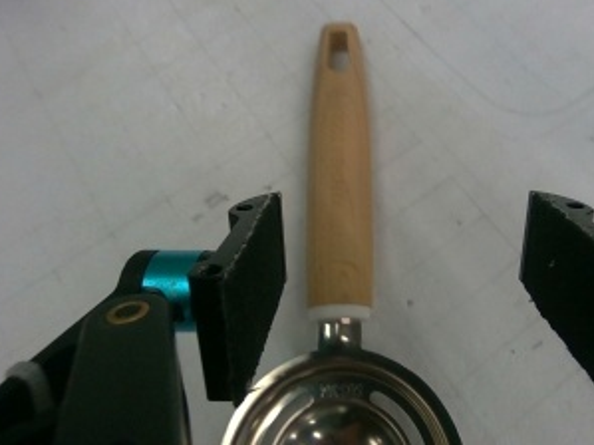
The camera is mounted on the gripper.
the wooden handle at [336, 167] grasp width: 2.2 centimeters
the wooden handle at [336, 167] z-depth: 15.0 centimeters
